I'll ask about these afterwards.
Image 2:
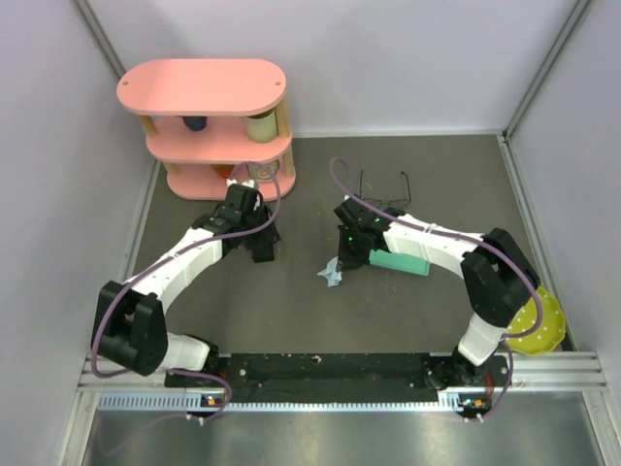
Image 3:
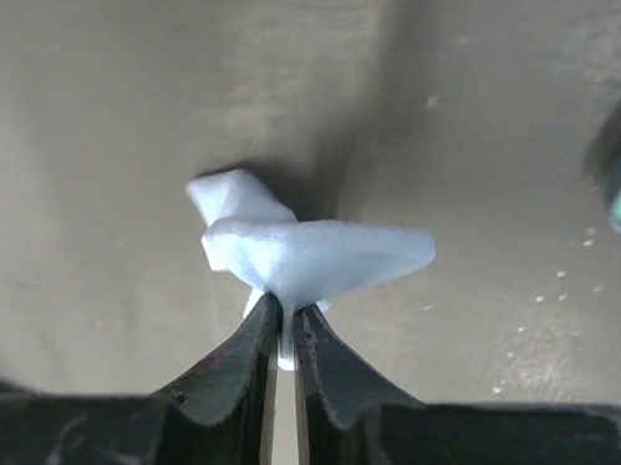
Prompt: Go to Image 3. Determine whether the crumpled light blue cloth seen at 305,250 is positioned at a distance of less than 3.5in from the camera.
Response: No.

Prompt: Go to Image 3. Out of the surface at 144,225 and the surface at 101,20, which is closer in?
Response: The surface at 101,20.

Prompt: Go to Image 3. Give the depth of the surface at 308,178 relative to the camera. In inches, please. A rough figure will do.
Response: 7in.

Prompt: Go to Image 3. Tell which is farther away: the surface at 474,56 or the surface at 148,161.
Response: The surface at 148,161.

